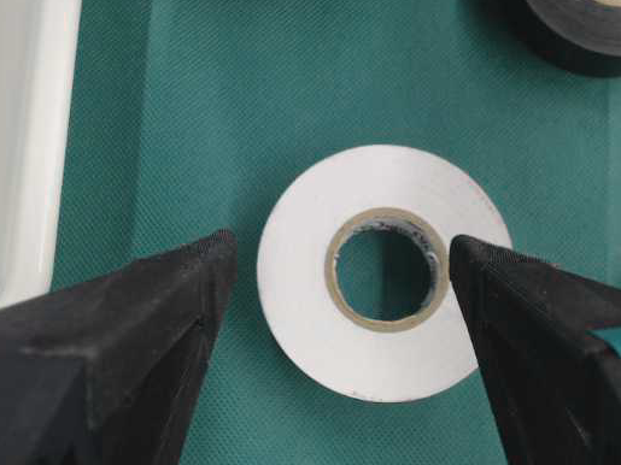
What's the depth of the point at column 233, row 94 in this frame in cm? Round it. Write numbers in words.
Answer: Twenty-five centimetres
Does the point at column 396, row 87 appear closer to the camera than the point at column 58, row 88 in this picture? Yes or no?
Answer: No
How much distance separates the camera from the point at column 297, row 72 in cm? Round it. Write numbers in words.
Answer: Twenty-five centimetres
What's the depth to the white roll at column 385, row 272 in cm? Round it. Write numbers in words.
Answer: Twenty-four centimetres
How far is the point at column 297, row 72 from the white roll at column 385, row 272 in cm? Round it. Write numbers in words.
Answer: Seven centimetres
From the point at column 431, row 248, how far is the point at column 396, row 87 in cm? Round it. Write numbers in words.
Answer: Six centimetres
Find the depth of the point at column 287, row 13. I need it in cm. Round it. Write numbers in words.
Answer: Twenty-five centimetres
